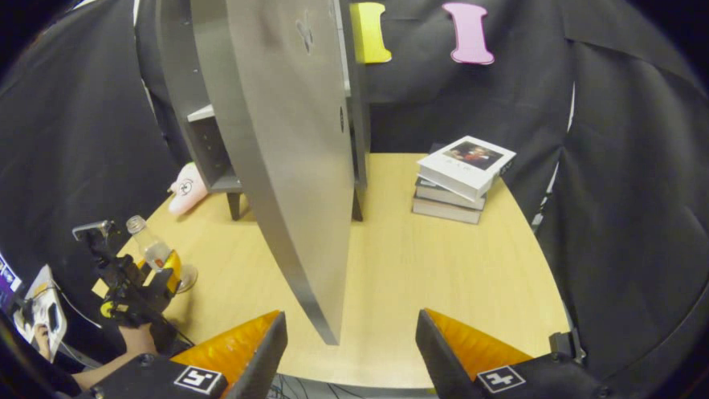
1. How far does pixel <446, 239> lie from the point of view of this shot in centimeters?
48.2
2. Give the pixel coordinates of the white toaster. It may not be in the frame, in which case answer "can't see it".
can't see it
3. How far does pixel <410, 93> lie from the point of view of this shot in centimeters?
74.9
4. distance camera the bottle
Use centimeters. It may not be in the frame, in which case answer "can't see it".
30.3
